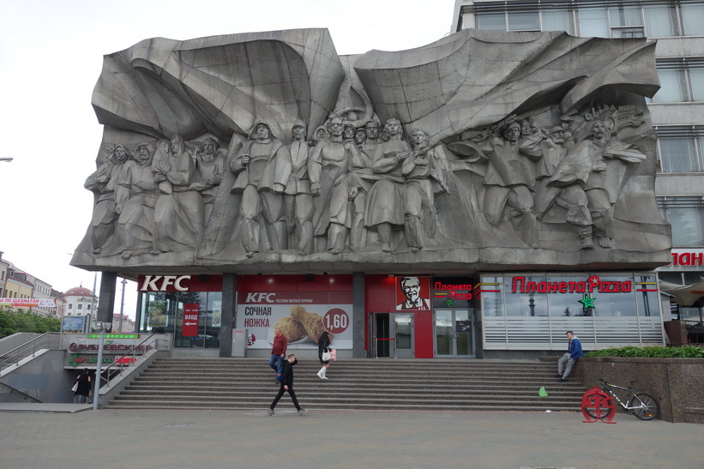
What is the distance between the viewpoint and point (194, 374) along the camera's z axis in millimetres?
19266

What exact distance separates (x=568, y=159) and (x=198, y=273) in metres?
17.3

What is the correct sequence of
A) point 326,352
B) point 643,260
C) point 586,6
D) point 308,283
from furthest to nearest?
point 586,6, point 308,283, point 643,260, point 326,352

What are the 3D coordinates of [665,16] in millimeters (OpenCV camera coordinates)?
(17723, -12300, 31234)

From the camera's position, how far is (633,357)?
14.9 m

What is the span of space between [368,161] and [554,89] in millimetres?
8158

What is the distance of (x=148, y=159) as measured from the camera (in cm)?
2541

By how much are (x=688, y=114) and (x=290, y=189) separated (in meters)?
22.1

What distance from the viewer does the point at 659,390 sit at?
13.6 m

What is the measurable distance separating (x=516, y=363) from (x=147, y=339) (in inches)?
555

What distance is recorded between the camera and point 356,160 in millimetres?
23000

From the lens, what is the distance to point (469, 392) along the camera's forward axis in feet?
56.2

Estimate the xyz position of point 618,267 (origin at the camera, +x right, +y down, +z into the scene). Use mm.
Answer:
(11172, 1365, 23172)

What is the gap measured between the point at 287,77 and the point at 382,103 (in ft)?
13.5

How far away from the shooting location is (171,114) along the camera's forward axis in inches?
976

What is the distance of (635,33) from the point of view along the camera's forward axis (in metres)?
30.9

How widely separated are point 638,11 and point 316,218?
74.7 feet

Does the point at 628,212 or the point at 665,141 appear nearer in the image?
the point at 628,212

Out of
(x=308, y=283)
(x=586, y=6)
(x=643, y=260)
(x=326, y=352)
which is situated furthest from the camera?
(x=586, y=6)

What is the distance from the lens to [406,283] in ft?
86.2

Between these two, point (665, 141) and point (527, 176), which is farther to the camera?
point (665, 141)

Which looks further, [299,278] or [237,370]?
[299,278]

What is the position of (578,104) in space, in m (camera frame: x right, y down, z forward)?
(9.39, -5.41, 22.94)
